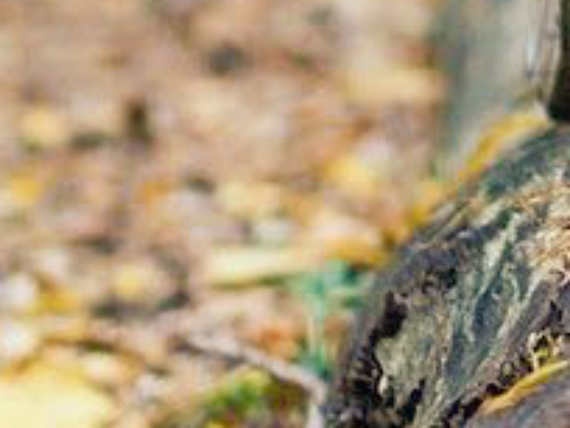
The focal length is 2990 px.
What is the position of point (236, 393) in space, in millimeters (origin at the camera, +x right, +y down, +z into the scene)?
(-33, 139, 2359)

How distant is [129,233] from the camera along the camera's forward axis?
9.79ft

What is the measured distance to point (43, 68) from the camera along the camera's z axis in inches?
140

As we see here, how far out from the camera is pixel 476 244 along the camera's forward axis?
6.49ft

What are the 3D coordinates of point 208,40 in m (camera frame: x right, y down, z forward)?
(-0.08, -0.21, 3.64)

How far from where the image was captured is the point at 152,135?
3.32m

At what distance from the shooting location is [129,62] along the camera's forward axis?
3.58m

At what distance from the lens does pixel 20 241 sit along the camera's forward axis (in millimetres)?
2978

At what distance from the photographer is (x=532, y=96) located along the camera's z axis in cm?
224

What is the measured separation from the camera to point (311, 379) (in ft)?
7.42

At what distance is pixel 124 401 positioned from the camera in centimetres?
249
